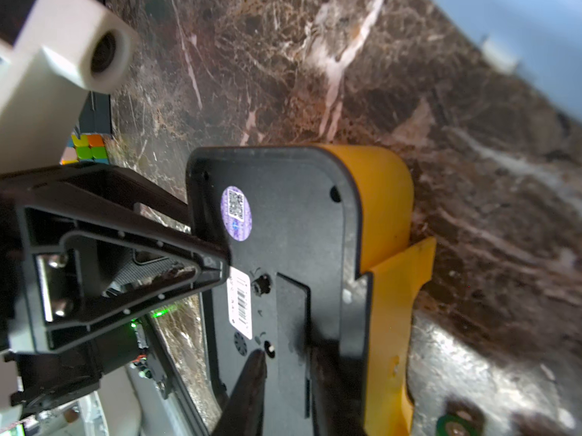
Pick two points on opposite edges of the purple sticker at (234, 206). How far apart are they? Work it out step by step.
Actual size ≈ 2.3 cm
Opposite edges: (230, 186), (241, 240)
Size in the image = √((241 - 230)² + (240 - 186)²) = 55 px
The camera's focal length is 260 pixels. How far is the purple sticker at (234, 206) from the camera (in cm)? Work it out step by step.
Depth = focal length × actual size / size in the image = 260 × 2.3 / 55 = 10.9 cm
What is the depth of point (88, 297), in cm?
11.5
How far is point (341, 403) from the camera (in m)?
0.07
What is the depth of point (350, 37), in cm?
10.0
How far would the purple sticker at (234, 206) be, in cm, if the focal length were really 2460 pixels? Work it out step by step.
Depth = focal length × actual size / size in the image = 2460 × 2.3 / 55 = 102.9 cm
